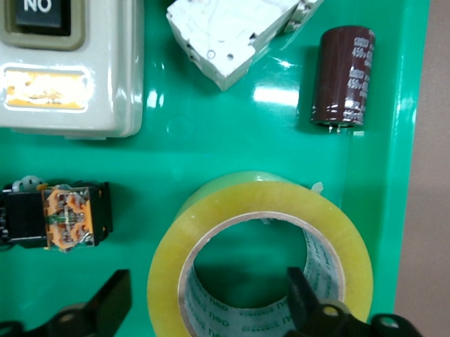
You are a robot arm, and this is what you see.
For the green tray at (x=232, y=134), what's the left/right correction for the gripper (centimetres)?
1.3 centimetres to the right
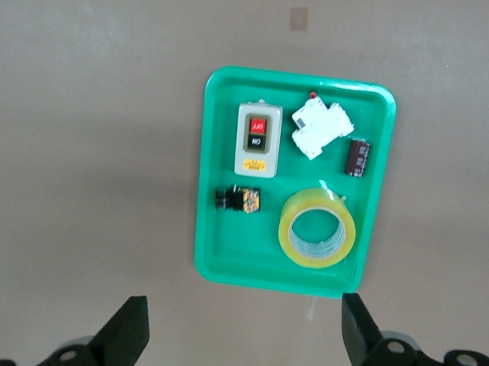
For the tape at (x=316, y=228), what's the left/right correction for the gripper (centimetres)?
8.8 centimetres to the right
